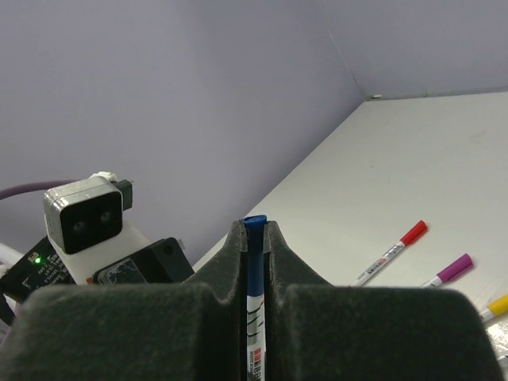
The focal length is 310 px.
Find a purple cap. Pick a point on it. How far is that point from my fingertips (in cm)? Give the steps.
Where the fingertips would meet: pixel (256, 227), depth ≈ 15.0 cm
Purple cap: pixel (463, 263), depth ≈ 34.5 cm
Forward = object depth − fingertip depth = 34.5 − 15.0 = 19.5 cm
Right of the fingertips ≈ 23.0 cm
Down from the fingertips ≈ 6.2 cm
Straight-line distance = √(forward² + right² + down²) = √(19.5² + 23.0² + 6.2²) = 30.8 cm
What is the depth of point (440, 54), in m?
0.604
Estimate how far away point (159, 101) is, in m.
0.675
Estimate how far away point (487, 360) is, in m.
0.030
